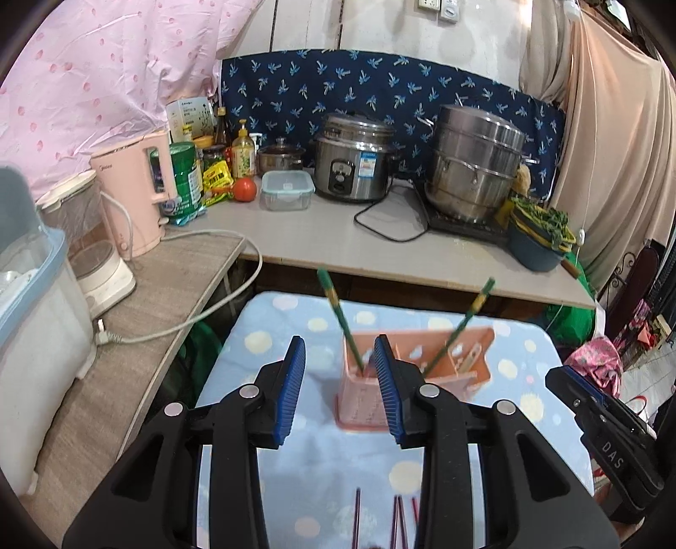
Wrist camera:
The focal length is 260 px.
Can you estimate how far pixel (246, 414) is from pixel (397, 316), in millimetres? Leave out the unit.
443
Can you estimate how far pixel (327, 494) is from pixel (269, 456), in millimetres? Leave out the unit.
89
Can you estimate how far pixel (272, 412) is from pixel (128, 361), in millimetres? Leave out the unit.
348
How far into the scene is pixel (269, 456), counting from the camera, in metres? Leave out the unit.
0.265
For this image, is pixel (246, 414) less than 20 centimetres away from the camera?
Yes
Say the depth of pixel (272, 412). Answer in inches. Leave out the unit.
2.8
